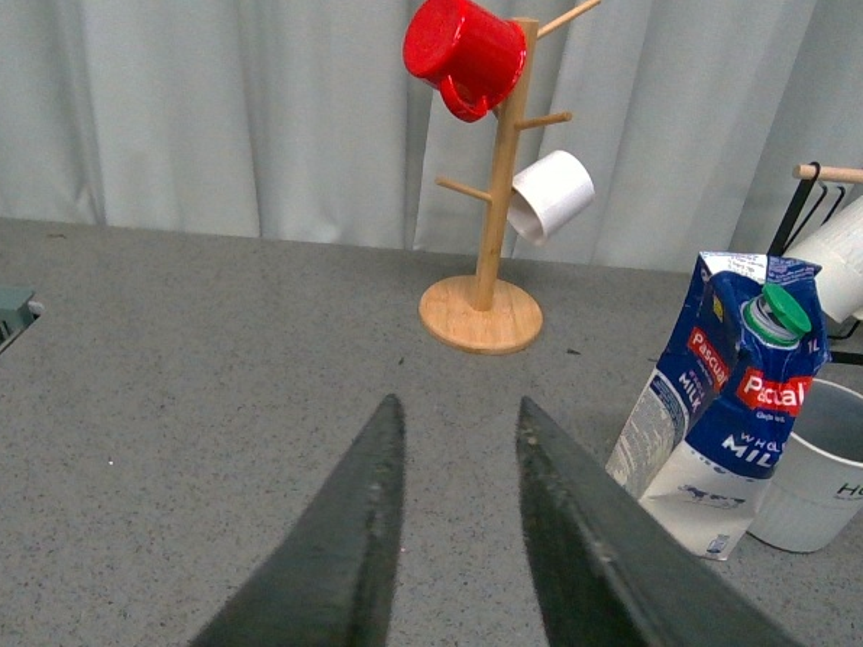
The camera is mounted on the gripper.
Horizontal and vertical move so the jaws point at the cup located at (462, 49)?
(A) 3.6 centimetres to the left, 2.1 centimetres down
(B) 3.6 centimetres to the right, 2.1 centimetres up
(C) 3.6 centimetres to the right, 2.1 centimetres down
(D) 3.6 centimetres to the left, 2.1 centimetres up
B
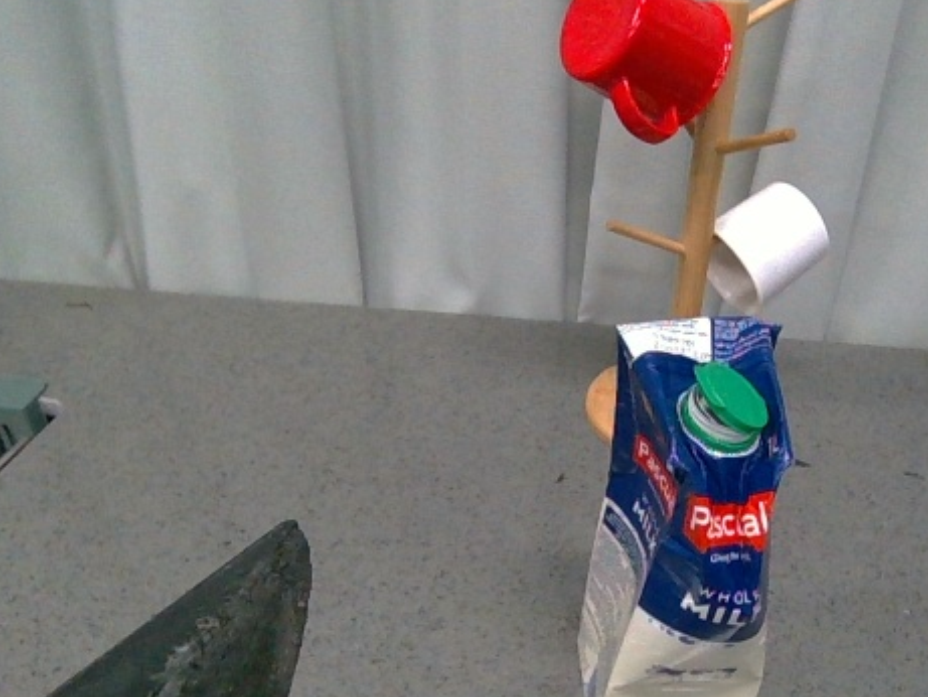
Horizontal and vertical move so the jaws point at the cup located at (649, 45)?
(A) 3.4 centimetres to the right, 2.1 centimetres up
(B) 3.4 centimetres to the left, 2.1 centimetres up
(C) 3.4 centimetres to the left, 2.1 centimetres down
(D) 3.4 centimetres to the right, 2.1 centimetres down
A
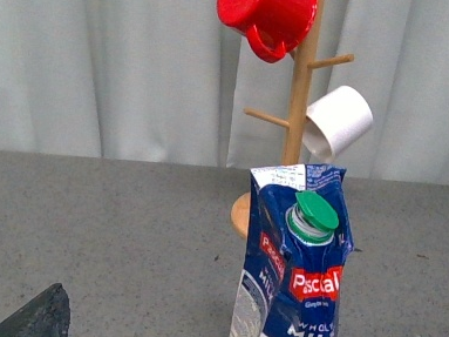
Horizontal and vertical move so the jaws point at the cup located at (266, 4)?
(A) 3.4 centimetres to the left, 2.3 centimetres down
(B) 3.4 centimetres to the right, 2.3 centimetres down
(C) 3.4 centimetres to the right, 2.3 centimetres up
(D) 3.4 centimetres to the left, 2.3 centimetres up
C
